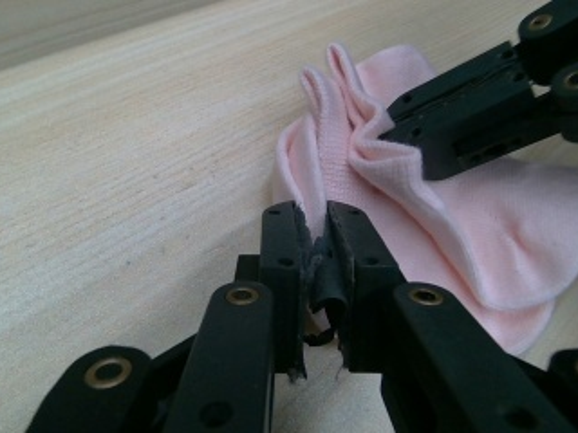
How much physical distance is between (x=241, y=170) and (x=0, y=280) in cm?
7.2

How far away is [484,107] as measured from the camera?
10.4 cm

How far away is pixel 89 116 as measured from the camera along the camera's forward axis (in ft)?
0.41

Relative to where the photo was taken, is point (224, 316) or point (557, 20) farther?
point (557, 20)

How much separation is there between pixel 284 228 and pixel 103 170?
0.07 metres

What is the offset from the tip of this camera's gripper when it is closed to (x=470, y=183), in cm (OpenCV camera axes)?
(4.7, -1.7, 0.1)

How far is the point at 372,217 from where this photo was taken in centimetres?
10.8

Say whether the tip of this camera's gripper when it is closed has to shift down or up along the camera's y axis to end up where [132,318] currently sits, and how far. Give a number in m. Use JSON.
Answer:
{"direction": "down", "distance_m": 0.019}

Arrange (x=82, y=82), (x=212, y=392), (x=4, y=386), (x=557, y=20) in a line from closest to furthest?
(x=212, y=392) < (x=4, y=386) < (x=557, y=20) < (x=82, y=82)

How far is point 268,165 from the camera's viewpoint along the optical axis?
0.432 ft

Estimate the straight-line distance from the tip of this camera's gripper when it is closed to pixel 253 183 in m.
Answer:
0.03

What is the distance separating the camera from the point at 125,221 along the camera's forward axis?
110 millimetres

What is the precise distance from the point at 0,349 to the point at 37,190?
0.04m

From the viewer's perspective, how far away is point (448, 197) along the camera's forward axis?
114 mm

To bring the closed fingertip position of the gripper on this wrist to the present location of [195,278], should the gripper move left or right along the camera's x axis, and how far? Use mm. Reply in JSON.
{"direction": "left", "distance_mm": 32}

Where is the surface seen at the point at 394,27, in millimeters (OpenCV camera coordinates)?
(50, -90, 189)

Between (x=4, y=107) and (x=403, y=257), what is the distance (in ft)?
0.42

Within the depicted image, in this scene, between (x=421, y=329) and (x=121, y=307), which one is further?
(x=121, y=307)

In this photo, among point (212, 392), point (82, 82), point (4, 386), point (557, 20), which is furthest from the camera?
point (82, 82)

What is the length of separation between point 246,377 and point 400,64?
120 mm

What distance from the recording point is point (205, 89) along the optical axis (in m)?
0.14

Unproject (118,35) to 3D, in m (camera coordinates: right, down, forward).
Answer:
(-0.064, -0.068, 0.144)

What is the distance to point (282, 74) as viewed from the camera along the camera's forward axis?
6.08 inches

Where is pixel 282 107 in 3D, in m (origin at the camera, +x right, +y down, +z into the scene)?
(-0.002, -0.041, 0.146)

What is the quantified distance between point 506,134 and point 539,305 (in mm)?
47

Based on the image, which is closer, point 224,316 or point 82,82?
point 224,316

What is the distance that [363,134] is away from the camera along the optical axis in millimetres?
108
